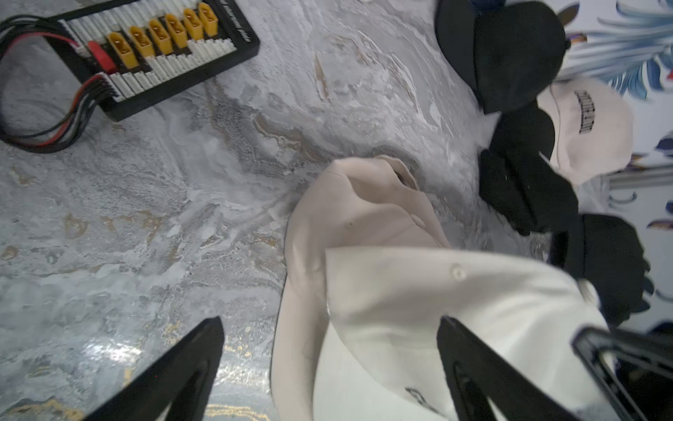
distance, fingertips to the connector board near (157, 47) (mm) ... 236
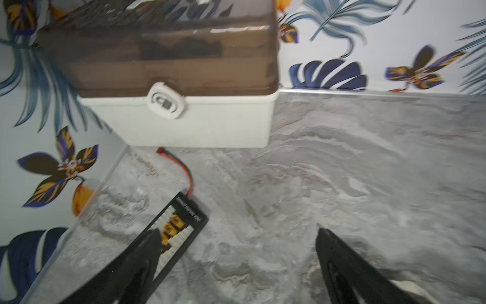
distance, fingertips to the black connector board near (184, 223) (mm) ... 198
